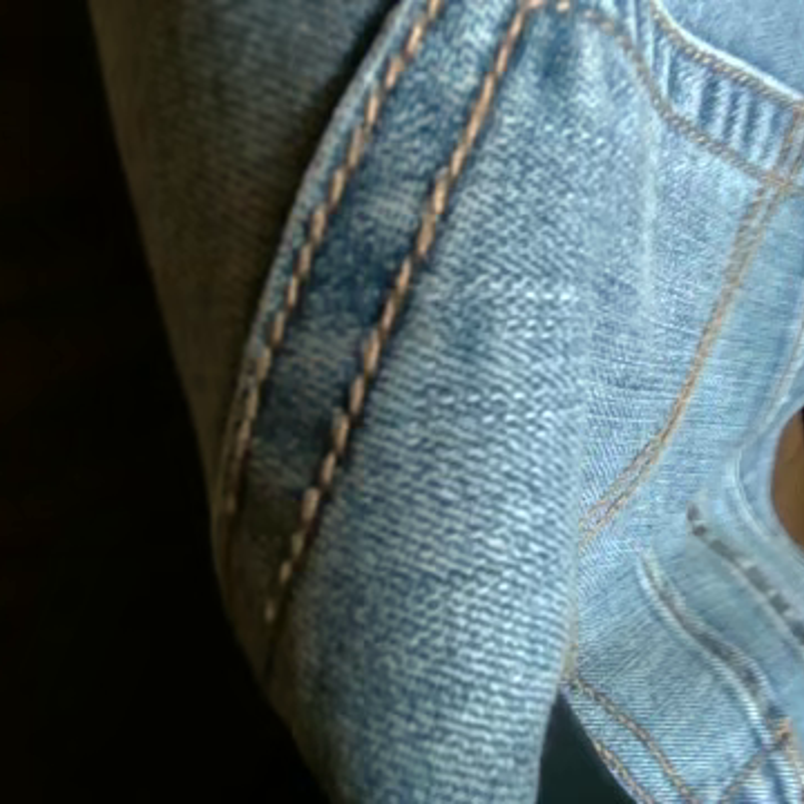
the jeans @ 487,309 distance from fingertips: 5 cm
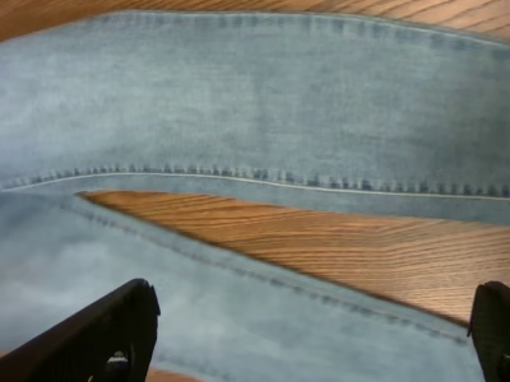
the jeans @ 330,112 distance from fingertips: 25 cm
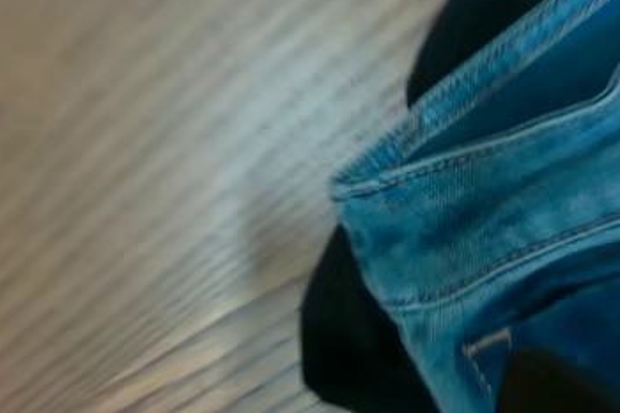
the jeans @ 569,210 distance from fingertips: 10 cm
